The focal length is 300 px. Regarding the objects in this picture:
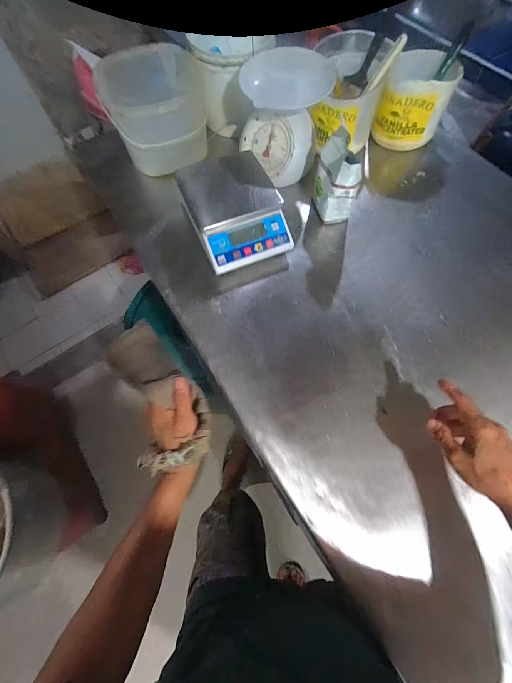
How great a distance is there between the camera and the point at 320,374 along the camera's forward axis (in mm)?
566

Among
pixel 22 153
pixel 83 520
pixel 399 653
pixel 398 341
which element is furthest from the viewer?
pixel 22 153

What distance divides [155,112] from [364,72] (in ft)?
1.57

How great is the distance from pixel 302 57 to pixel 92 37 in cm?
153.6

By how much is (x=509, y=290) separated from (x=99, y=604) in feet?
2.71

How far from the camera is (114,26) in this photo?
1.52 metres

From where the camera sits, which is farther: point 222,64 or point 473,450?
point 222,64

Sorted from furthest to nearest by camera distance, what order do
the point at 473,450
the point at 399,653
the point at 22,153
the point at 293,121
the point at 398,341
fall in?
1. the point at 22,153
2. the point at 293,121
3. the point at 398,341
4. the point at 399,653
5. the point at 473,450

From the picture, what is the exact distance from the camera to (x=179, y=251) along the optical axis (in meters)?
0.65

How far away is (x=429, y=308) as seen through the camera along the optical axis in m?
0.61

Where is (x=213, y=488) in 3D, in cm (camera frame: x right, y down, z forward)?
(-16.2, 56.0, 115.8)

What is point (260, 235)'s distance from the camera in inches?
24.05

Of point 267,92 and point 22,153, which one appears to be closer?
point 267,92

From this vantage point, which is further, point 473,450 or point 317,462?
point 317,462

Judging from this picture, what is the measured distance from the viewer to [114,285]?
1451mm

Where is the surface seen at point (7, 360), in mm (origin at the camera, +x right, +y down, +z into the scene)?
(-1123, 85, 1379)

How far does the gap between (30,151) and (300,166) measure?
171.8cm

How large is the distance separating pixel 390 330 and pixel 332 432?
9.13 inches

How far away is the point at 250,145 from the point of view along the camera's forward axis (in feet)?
2.31

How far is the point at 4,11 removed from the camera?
4.256 ft

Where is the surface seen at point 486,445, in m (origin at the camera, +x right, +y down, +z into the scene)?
(0.275, 0.124, 0.364)

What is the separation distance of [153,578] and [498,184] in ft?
3.46

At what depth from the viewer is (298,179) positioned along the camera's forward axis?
0.70m
